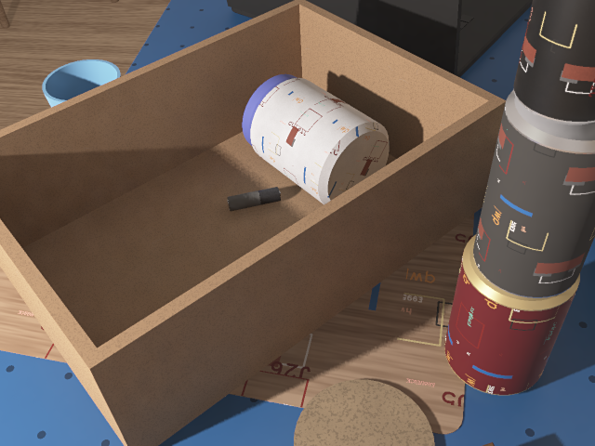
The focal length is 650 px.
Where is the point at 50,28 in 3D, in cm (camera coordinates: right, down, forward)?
(-83.8, -66.1, 218.9)

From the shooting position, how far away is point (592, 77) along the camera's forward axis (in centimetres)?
30.1

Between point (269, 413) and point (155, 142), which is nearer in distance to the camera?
point (269, 413)

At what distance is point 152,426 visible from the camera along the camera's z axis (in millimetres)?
443

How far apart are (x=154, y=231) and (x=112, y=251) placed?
0.042 m

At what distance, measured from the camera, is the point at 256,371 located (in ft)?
1.632

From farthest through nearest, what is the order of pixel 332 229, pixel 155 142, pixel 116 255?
1. pixel 155 142
2. pixel 116 255
3. pixel 332 229

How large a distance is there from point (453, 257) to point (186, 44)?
19.06 inches

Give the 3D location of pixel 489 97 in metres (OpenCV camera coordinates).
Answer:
(0.158, -0.104, 0.537)

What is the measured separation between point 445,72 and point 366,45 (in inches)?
3.55

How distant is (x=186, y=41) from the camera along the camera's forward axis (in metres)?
0.864

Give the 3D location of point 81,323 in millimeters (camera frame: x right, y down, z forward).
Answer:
(-180, 84, 536)

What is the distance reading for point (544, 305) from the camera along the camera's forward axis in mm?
401

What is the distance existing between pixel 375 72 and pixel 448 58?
0.151 metres

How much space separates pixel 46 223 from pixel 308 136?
0.258m

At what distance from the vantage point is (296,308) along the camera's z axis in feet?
1.595

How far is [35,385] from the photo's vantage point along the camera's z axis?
0.501 m

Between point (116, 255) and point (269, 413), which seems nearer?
point (269, 413)

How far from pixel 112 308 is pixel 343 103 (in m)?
0.275

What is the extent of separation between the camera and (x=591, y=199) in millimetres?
341

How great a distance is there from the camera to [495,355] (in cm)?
44.2

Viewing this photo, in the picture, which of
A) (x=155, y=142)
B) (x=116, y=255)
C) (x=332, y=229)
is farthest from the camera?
(x=155, y=142)

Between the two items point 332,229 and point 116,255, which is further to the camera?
point 116,255
